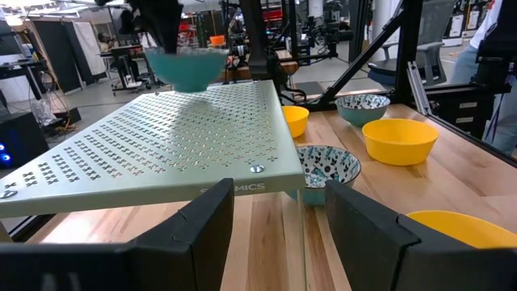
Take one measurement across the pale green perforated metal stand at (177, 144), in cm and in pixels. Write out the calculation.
Real size ≈ 22.6 cm
Edge pixels: (33, 159), (290, 134)
Apparent size = √((290 − 33)² + (159 − 134)²) = 258 px
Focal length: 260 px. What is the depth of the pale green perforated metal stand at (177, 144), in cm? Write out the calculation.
Distance from the camera = focal length × real size ÷ apparent size = 260 × 22.6 ÷ 258 = 22.8 cm
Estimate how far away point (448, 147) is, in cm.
47.6
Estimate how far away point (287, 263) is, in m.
0.29
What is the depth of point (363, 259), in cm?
7.6
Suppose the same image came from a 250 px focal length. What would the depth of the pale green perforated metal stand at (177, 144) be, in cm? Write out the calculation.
Distance from the camera = focal length × real size ÷ apparent size = 250 × 22.6 ÷ 258 = 21.9 cm
